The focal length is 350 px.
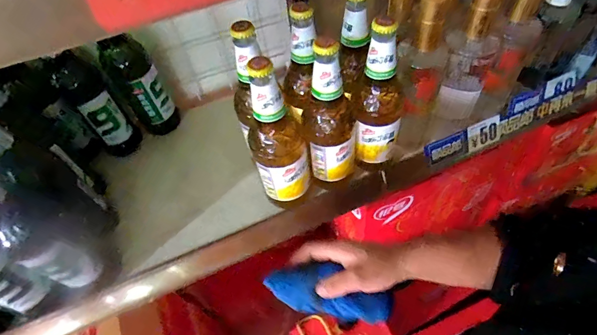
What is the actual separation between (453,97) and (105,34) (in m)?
0.470

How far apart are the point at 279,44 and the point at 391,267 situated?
47.6 cm

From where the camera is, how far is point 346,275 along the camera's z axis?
1.287 ft

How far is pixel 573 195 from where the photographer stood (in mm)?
960

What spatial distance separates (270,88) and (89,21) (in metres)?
0.183

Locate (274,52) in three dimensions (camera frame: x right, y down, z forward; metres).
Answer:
(-0.045, -0.224, 0.696)

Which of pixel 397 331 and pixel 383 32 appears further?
pixel 397 331

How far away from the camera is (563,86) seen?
58.4cm

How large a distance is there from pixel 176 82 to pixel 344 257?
474mm

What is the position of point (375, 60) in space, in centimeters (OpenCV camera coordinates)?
(9.1, -12.5, 41.4)

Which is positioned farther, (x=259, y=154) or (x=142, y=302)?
(x=142, y=302)

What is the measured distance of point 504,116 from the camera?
1.861ft

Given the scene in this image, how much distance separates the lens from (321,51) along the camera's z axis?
0.371 m

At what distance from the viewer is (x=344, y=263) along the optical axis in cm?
40.5

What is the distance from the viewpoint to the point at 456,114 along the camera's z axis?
21.72 inches

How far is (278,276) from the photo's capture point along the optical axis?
415 mm

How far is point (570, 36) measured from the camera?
1.658 ft

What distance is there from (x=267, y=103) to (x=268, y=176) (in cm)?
11.5

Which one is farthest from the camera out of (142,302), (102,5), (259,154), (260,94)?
(142,302)

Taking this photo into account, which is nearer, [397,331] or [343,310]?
[343,310]

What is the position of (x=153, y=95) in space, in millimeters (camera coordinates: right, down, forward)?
(-236, -118, 595)

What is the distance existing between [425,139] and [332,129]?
232mm

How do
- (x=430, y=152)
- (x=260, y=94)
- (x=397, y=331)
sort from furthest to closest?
(x=397, y=331) → (x=430, y=152) → (x=260, y=94)
